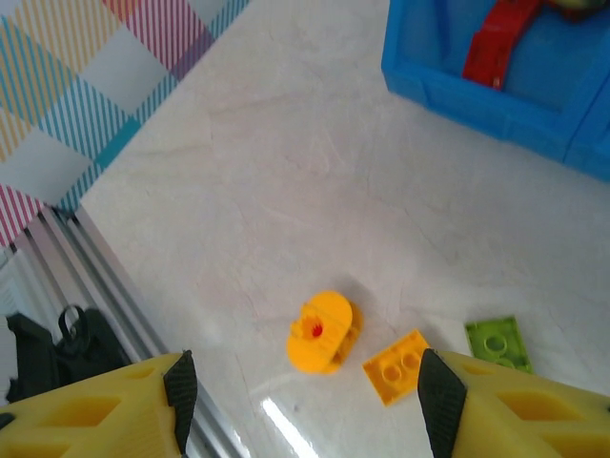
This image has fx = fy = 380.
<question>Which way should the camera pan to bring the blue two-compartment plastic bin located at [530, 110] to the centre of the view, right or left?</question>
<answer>Right.</answer>
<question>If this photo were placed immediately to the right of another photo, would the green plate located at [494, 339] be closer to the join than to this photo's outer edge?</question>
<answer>No.</answer>
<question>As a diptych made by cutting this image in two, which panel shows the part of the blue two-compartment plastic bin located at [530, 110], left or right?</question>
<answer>Right.</answer>
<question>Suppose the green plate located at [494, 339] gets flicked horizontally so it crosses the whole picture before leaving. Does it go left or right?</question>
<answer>Left.</answer>
